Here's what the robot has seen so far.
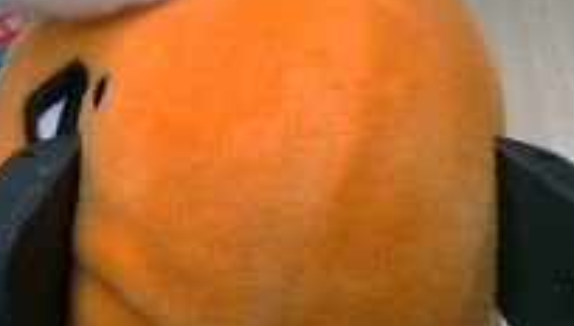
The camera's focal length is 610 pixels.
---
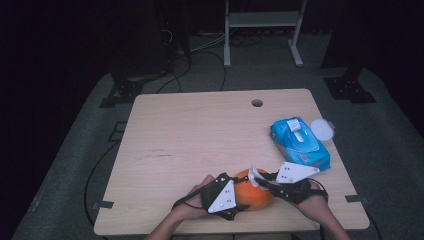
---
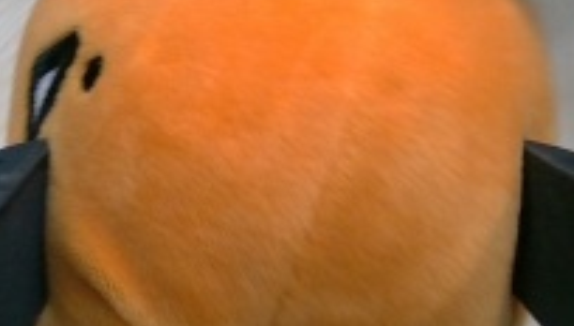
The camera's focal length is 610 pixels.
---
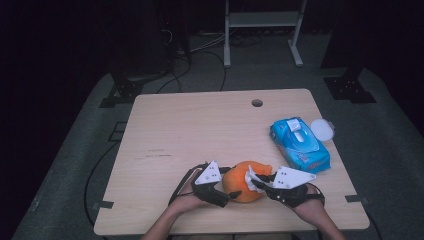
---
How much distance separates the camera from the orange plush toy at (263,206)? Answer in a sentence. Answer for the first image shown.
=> The distance between the lens and the orange plush toy at (263,206) is 6.8cm.
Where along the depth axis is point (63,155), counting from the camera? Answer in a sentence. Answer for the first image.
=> From where the picture was taken, point (63,155) is about 7.9cm away.
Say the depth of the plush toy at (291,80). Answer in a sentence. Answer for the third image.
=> The plush toy at (291,80) has a depth from the camera of 7.4cm.
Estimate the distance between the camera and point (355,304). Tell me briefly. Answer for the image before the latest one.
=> Point (355,304) sits 7.4cm from the camera.
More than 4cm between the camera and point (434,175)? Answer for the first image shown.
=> yes
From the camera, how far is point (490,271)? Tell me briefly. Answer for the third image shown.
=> Point (490,271) is at a depth of 8.5cm.
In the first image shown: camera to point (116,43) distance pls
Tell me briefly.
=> The camera's distance to point (116,43) comes out to 8.2cm.
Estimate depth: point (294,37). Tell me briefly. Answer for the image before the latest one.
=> The depth at point (294,37) is 7.6cm.
